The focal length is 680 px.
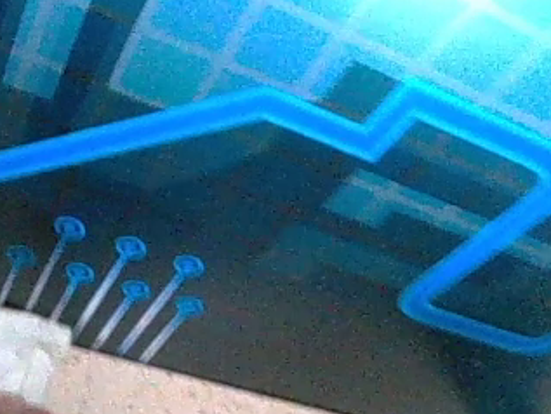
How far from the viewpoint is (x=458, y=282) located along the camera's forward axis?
1.373 feet

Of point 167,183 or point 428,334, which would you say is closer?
point 167,183

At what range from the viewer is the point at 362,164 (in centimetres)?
34.0

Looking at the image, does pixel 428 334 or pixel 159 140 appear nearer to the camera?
pixel 159 140

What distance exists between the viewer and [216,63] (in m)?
0.290

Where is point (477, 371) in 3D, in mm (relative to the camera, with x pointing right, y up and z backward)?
(144, -119, -502)

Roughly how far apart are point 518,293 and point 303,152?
0.598 ft

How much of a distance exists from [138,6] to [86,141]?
81 millimetres

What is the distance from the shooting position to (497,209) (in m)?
0.368

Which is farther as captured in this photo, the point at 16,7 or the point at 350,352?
the point at 350,352

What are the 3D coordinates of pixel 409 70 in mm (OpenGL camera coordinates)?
(56, 58, -298)

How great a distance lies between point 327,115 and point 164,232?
11.8 cm

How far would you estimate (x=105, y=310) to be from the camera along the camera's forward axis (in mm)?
433

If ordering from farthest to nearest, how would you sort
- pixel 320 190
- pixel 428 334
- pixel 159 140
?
pixel 428 334, pixel 320 190, pixel 159 140

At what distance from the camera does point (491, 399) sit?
536 millimetres

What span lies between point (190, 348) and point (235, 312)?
5.8 centimetres

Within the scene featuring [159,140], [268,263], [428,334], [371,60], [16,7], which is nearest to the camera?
[16,7]

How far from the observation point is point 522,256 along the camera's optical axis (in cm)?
40.0

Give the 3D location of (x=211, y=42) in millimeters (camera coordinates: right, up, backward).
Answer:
(-27, 68, -282)

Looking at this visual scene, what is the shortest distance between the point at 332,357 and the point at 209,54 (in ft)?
0.883

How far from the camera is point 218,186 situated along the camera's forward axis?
0.348 m

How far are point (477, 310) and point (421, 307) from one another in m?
0.036

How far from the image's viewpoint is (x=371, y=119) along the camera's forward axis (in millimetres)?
317
